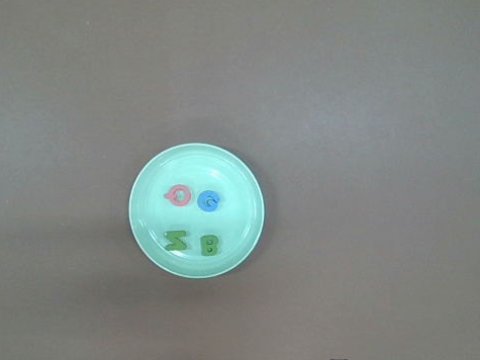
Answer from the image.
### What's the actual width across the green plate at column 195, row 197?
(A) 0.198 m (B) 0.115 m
(A) 0.198 m

